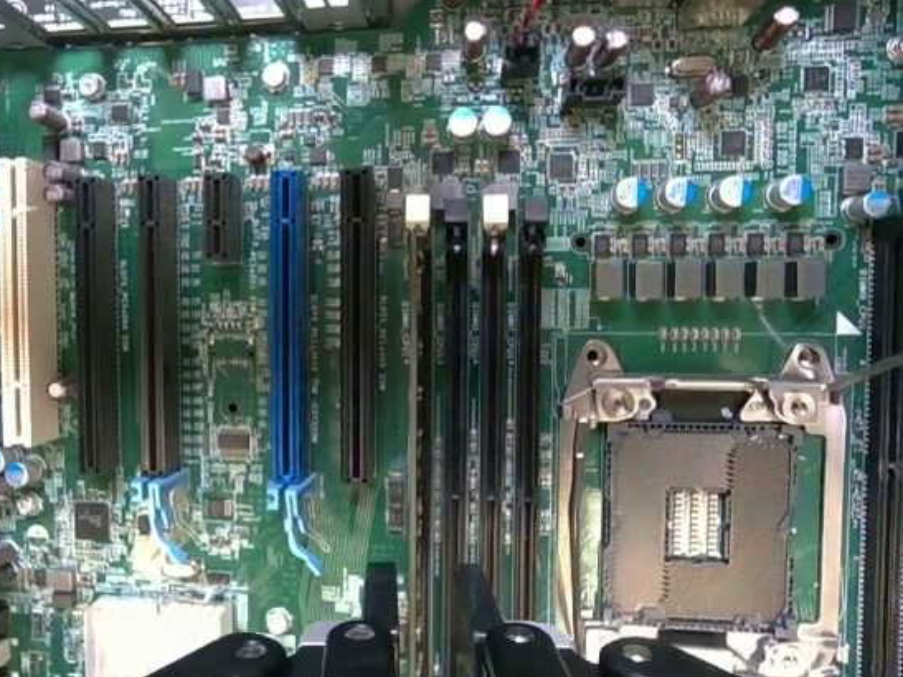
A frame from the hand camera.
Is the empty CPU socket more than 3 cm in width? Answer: yep
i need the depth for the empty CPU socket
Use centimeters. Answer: It's roughly 18.3 cm from the lens.
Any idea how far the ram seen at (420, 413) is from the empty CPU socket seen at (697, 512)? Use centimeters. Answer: Estimated: 8.4 cm.
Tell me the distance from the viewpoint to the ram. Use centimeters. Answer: Approximately 18.7 cm.
